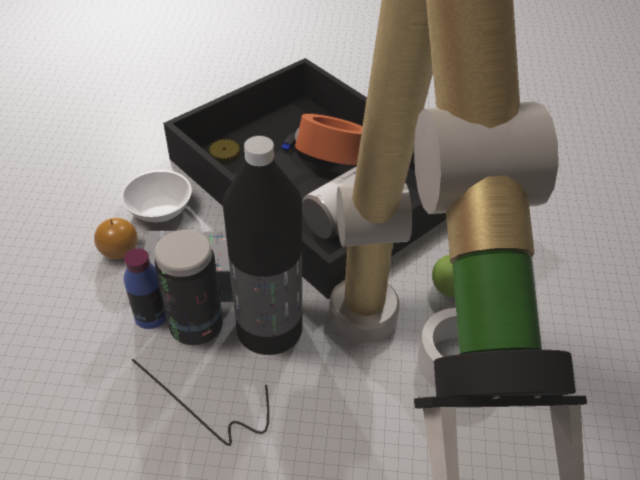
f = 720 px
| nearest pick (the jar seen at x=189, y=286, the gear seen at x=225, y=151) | The jar |
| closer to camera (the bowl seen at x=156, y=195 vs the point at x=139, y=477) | The point at x=139, y=477 |
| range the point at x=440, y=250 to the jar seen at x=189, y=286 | 40cm |
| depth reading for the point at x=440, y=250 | 107cm |
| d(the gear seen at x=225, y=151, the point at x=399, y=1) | 69cm |
